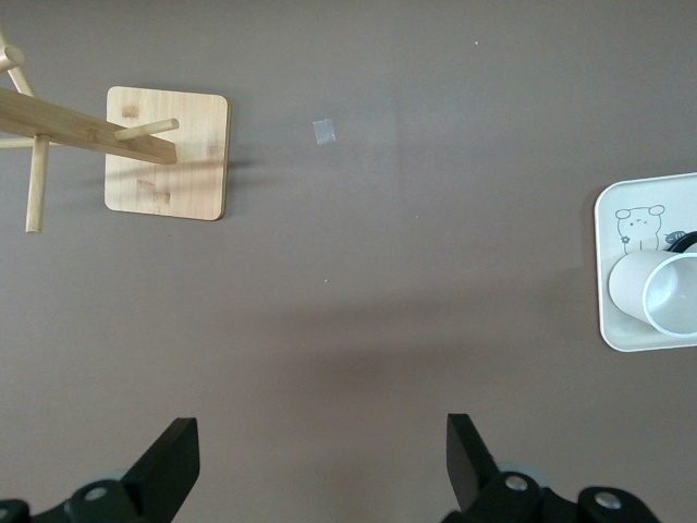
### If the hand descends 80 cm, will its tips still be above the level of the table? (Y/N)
N

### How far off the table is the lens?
The camera is at 55.4 cm.

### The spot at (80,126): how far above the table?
Its height is 18.6 cm.

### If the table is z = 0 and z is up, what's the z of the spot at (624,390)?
It's 0.0 cm up.

